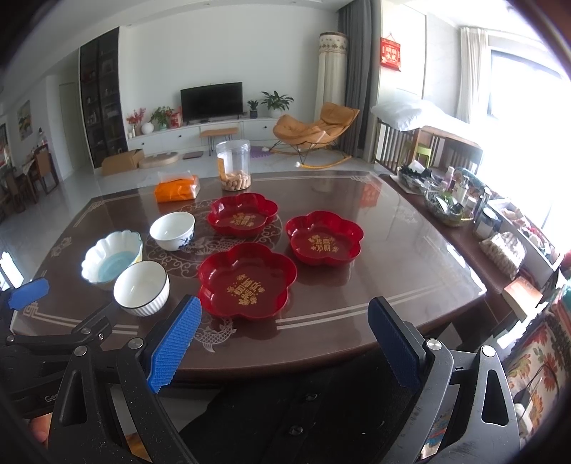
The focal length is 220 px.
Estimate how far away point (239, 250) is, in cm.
43.9
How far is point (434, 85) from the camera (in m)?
1.931
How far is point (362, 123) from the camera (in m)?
2.352
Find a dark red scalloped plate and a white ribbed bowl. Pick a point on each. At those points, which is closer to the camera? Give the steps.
Dark red scalloped plate: at (242, 215), depth ≈ 58.7 cm
White ribbed bowl: at (141, 289), depth ≈ 34.8 cm
Compare the depths: 34.8 < 58.7
Closer: white ribbed bowl
